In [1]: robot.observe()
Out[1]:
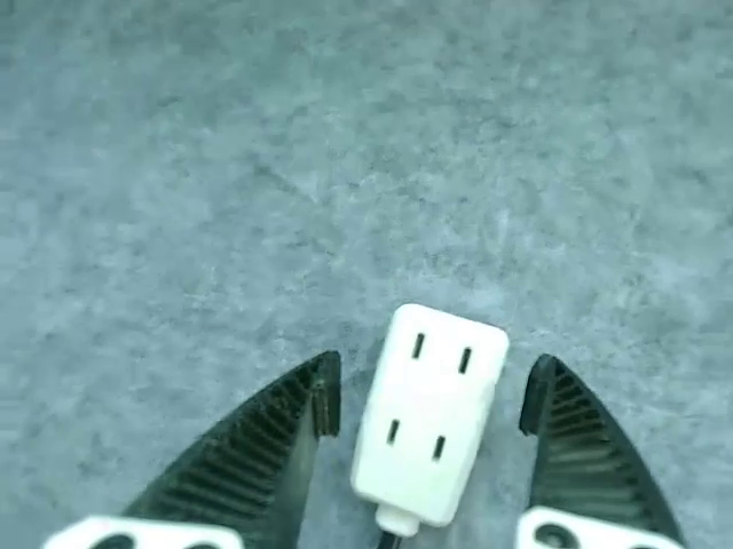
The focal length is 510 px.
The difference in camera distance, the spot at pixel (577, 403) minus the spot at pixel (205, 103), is -6.6 cm.
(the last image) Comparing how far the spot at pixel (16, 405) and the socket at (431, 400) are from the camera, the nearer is the socket at (431, 400).
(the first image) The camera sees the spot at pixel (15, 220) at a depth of 18.2 cm.
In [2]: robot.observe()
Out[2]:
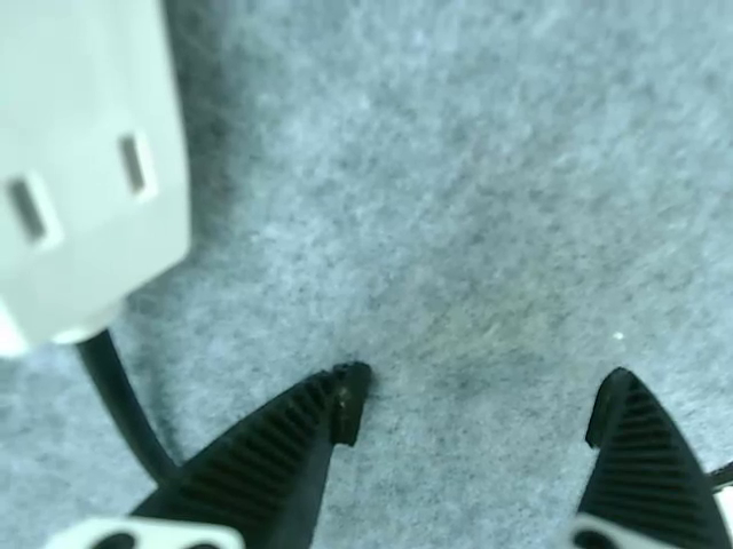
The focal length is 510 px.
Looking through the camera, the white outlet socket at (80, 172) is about 4.9 cm away.
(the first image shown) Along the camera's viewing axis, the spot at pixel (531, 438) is 13.9 cm out.
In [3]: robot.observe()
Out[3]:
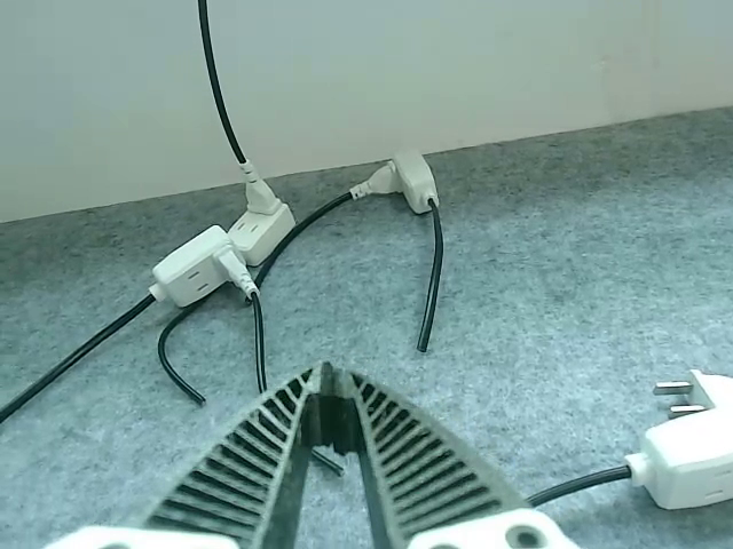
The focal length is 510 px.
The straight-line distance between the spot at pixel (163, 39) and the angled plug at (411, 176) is 20.8 cm.
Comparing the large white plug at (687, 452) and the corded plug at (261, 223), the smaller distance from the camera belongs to the large white plug.
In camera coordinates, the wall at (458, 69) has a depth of 40.2 cm.
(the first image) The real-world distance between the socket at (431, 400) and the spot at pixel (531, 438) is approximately 3.4 cm.
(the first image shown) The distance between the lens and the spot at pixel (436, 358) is 12.7 cm.
